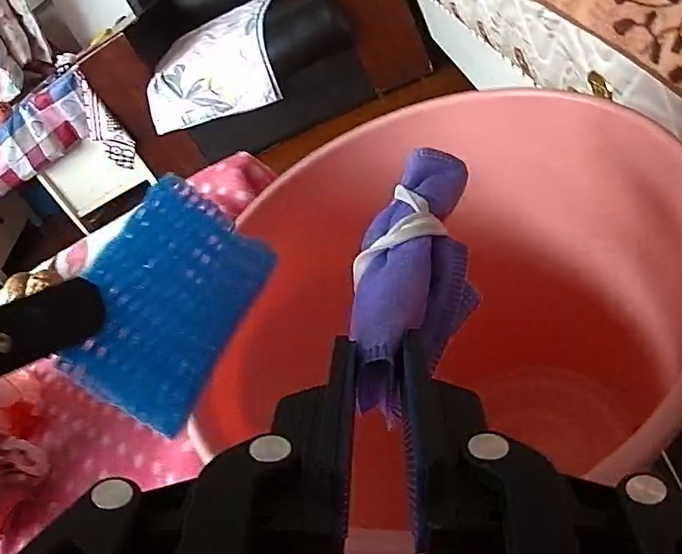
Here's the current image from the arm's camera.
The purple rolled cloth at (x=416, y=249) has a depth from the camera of 0.143 m.
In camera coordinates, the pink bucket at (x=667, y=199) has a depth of 0.179 m.
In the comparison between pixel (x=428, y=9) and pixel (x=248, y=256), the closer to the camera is pixel (x=248, y=256).
